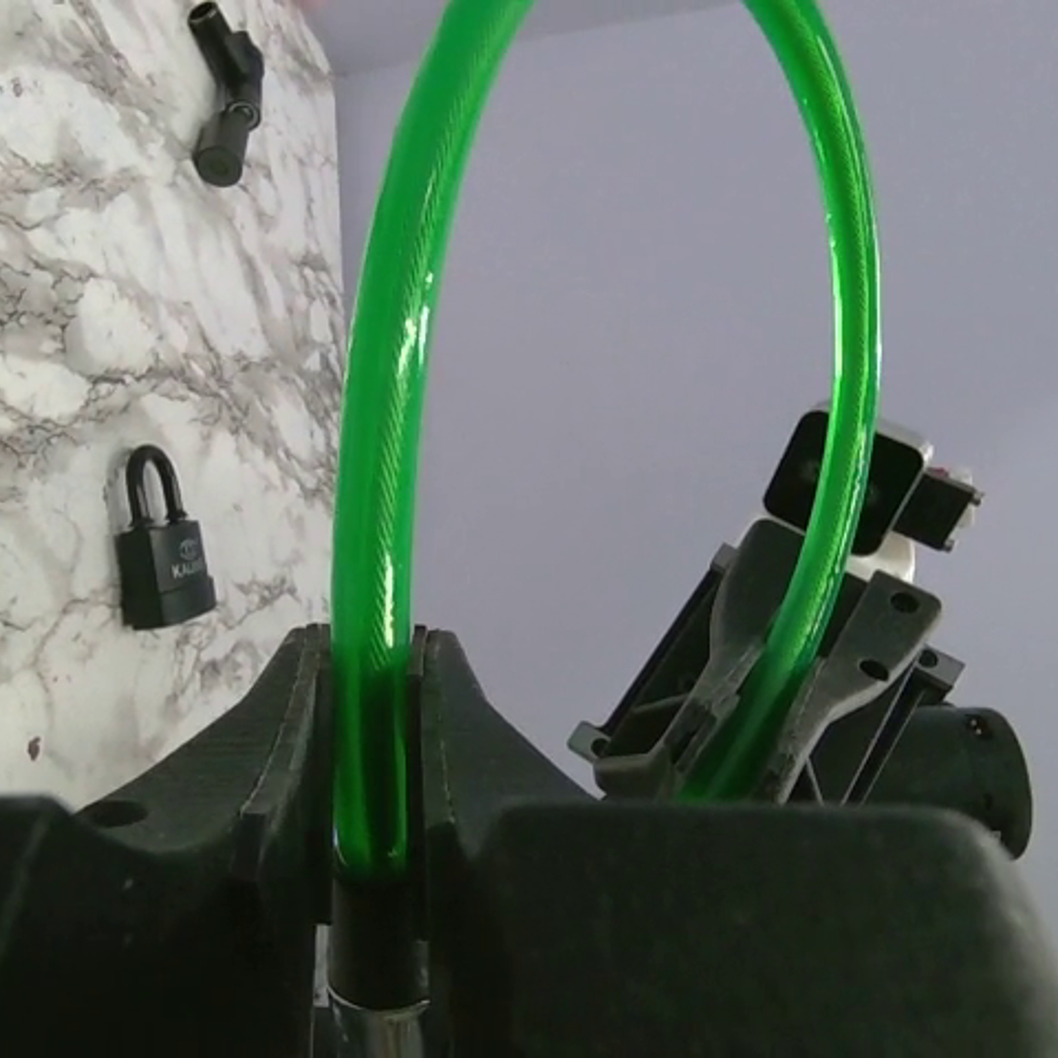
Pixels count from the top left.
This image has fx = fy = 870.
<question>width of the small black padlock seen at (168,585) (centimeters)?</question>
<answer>Around 4.1 cm across.</answer>
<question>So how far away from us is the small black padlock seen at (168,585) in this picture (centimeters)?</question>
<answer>I'd say 41.4 cm.</answer>
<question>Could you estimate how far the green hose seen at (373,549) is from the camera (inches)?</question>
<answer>The camera is 4.7 in from the green hose seen at (373,549).</answer>
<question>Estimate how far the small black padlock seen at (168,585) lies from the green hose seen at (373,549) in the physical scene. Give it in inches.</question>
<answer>About 12.4 in, straight-line.</answer>
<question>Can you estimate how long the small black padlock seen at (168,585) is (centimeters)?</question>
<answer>It's about 9.1 cm long.</answer>
